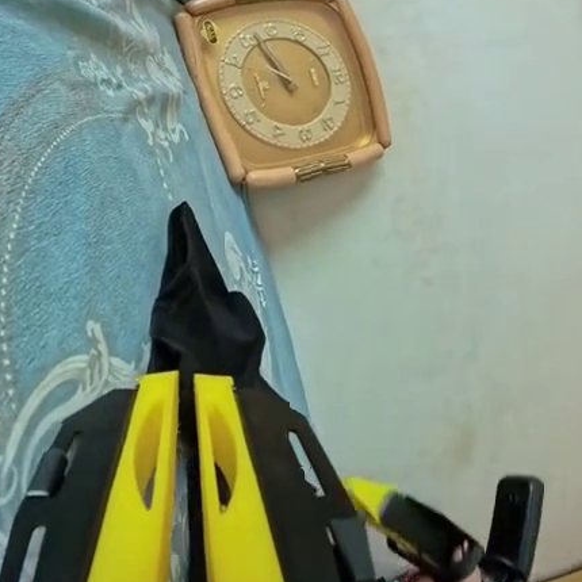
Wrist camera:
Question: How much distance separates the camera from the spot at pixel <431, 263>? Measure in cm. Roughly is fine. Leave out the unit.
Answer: 110

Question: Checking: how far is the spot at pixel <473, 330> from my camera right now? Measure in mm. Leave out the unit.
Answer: 1171

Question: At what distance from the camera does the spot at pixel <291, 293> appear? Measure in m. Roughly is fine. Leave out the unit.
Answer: 1.10

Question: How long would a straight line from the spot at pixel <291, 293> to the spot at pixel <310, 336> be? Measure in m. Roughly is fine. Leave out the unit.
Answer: 0.15

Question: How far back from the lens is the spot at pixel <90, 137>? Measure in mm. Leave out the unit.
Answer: 271

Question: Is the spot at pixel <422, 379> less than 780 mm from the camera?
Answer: no

